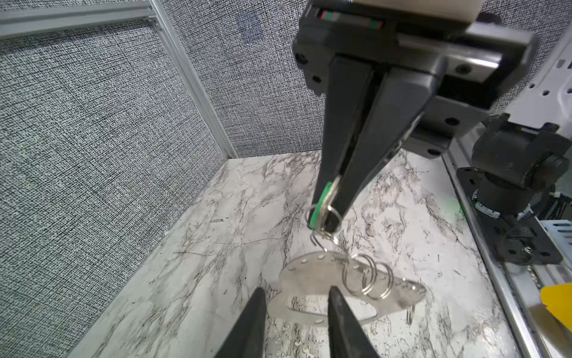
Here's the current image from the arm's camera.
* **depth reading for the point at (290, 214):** 19 inches
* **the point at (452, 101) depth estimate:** 4 inches
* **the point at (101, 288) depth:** 18 inches
